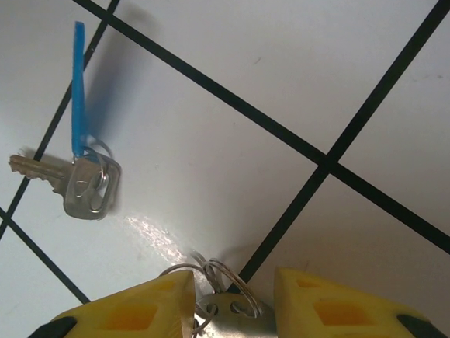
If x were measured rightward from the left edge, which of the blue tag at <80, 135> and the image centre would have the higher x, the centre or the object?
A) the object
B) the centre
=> B
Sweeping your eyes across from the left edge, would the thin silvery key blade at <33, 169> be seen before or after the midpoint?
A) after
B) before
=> B
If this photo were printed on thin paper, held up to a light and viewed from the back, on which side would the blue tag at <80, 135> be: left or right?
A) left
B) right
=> B
